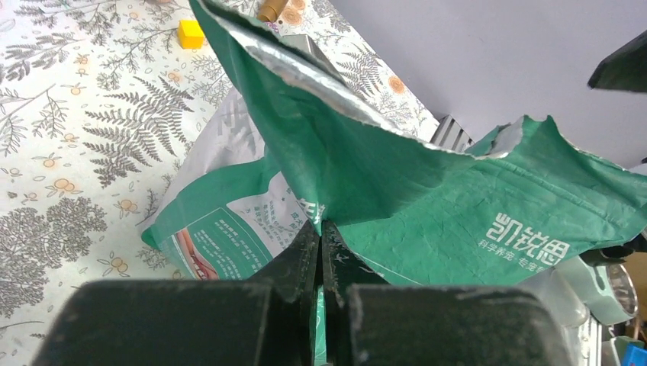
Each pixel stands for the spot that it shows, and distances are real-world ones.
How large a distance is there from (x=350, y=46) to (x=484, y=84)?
10.67 inches

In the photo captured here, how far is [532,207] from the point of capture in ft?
0.455

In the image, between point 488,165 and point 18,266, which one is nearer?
point 488,165

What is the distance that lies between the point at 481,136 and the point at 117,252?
694mm

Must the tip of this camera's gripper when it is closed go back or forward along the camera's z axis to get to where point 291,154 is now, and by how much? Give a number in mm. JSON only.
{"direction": "back", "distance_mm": 31}

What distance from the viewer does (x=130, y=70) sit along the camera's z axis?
15.70 inches

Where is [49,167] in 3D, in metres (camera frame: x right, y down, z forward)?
(-0.277, -0.019, 0.326)

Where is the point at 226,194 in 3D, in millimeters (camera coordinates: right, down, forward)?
(-52, 4, 174)

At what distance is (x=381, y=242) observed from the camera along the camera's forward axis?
150mm

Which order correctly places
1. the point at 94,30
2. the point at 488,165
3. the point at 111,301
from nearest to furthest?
the point at 111,301
the point at 488,165
the point at 94,30

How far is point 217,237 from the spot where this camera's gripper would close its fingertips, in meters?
0.073

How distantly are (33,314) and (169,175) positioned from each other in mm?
175

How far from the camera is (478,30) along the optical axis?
577mm

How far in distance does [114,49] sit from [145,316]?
1.554 feet

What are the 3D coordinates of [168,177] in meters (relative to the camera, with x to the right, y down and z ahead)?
(-0.182, -0.011, 0.381)

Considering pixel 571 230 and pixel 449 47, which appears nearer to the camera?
pixel 571 230

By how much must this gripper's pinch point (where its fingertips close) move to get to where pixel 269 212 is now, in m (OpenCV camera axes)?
(-0.025, -0.006, 0.010)

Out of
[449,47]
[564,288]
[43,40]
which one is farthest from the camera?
[564,288]

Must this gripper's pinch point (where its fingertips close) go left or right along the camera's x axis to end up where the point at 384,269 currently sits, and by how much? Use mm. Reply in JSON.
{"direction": "right", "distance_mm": 30}

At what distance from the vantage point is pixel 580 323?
67.2 cm

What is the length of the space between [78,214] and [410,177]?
13.77 inches

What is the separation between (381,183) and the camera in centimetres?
12.0

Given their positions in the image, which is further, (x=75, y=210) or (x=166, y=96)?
(x=166, y=96)

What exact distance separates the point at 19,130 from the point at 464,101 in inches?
27.67

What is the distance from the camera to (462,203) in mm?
143

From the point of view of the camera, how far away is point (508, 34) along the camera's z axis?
1.835 feet

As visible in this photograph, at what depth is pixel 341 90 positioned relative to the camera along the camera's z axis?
10.6 cm
